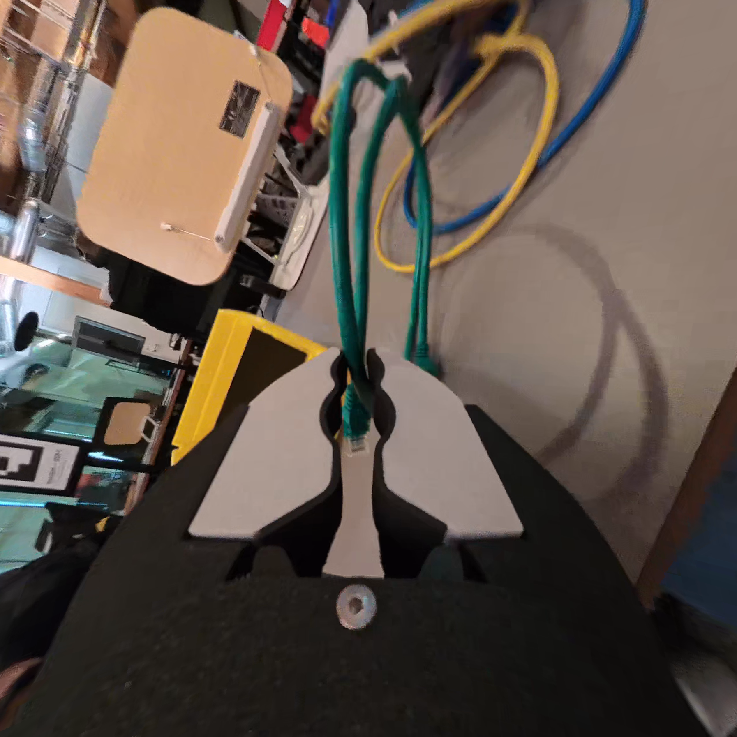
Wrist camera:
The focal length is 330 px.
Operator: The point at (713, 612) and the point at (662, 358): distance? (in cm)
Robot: approx. 17.0 cm
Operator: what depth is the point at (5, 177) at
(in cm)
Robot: approx. 410.0 cm
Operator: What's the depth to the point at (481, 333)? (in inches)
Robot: approx. 8.1 in
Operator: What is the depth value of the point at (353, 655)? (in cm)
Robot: approx. 4.3 cm
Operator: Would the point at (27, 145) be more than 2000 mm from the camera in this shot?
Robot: yes
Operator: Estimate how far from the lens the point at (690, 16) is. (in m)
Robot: approx. 0.165 m
